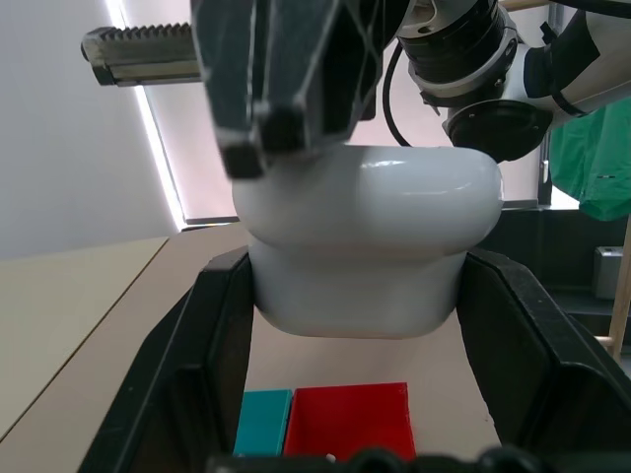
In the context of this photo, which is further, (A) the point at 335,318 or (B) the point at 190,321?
(A) the point at 335,318

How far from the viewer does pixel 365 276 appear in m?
0.084

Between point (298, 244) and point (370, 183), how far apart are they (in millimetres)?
18

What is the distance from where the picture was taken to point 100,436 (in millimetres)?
56

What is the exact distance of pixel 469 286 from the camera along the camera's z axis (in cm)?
8.5

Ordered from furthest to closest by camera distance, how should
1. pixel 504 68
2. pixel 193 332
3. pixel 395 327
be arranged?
1. pixel 504 68
2. pixel 395 327
3. pixel 193 332

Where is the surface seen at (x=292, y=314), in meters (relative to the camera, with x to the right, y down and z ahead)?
(-0.005, 0.018, 0.090)

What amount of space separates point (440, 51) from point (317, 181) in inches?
8.19

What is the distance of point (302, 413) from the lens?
0.236m

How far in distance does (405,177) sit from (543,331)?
34 mm

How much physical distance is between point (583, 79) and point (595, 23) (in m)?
0.034

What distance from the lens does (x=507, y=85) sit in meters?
0.264

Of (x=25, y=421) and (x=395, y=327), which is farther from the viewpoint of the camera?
(x=25, y=421)

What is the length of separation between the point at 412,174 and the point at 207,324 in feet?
0.146

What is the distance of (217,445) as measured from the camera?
0.067 meters

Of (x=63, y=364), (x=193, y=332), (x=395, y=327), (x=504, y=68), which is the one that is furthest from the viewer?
(x=63, y=364)

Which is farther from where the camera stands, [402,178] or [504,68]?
[504,68]

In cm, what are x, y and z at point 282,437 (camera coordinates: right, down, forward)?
(-1.8, 11.0, 21.3)

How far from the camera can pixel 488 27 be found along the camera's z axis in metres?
0.226

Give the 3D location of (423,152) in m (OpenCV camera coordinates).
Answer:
(0.020, -0.016, 0.072)

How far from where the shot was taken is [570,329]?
0.062 meters

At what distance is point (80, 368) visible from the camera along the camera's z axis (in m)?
0.350

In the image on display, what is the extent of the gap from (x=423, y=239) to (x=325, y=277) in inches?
0.93
